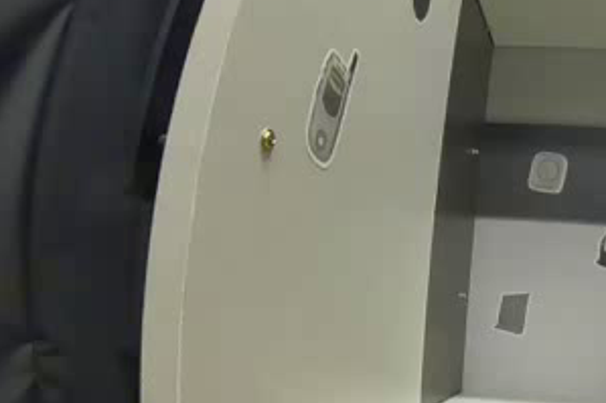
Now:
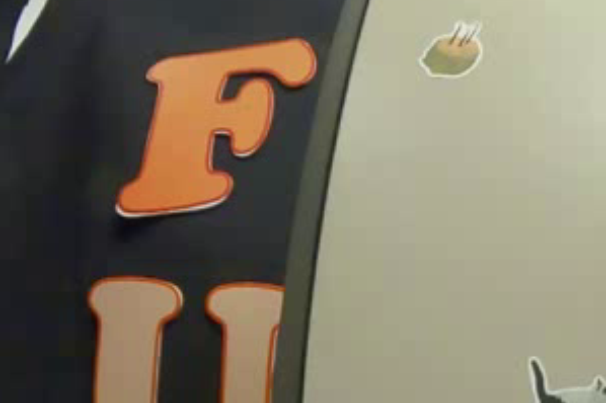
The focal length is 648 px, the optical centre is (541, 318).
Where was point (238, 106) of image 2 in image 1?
hidden
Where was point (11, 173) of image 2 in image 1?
[96, 71]
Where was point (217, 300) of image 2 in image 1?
hidden
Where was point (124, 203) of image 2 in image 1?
hidden
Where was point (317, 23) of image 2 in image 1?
out of view
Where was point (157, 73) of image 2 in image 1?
out of view
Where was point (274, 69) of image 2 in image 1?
out of view
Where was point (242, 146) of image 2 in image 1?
hidden
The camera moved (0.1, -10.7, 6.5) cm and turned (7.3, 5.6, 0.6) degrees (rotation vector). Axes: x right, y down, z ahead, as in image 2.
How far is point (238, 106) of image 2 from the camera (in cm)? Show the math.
In image 1: hidden, so can't triangulate
Depth ≈ 94.7 cm
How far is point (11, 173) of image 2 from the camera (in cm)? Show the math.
In image 1: (96, 71)
Lens distortion: too large to triangulate
Depth ≈ 79.8 cm
